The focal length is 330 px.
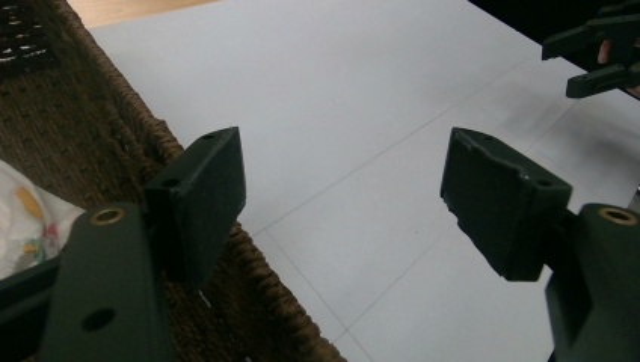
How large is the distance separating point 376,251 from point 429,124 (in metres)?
0.173

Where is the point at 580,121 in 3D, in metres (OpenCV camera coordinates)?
(0.336, -0.077, 0.419)

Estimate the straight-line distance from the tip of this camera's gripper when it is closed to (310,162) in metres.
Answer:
0.188

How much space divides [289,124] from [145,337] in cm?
28.2

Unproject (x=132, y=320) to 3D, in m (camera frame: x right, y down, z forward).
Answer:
(-0.028, 0.021, 0.049)

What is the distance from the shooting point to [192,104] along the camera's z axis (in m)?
0.308

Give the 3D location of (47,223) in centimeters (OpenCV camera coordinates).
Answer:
(-16.3, 2.6, 19.5)

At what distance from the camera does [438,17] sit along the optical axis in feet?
1.692

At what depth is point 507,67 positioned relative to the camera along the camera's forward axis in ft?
1.527

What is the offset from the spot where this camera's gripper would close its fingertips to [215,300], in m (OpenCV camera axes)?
(-0.064, 0.073, 0.078)

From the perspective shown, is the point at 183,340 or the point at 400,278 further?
the point at 400,278

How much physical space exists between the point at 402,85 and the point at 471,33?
0.692 feet

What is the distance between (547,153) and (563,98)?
132mm

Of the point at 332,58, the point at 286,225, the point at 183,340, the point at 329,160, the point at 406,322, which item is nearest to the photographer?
the point at 183,340

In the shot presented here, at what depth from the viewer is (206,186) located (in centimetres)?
8.4

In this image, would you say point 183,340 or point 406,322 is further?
point 406,322

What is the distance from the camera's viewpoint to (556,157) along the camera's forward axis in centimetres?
36.9

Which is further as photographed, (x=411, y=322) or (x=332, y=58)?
(x=332, y=58)

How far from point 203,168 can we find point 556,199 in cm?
8.4

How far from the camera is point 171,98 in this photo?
30.8 centimetres

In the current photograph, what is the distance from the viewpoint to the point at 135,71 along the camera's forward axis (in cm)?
32.0

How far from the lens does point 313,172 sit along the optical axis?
0.289 meters

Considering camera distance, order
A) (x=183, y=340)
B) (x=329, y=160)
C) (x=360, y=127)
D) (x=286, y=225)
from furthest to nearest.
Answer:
(x=360, y=127), (x=329, y=160), (x=286, y=225), (x=183, y=340)

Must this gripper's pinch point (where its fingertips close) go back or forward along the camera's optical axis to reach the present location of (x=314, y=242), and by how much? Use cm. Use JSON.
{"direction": "forward", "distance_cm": 14.3}

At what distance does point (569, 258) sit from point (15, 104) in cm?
36.5

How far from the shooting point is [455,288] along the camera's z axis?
0.251 m

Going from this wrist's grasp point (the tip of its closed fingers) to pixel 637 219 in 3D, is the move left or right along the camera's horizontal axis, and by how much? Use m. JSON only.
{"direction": "right", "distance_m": 0.062}
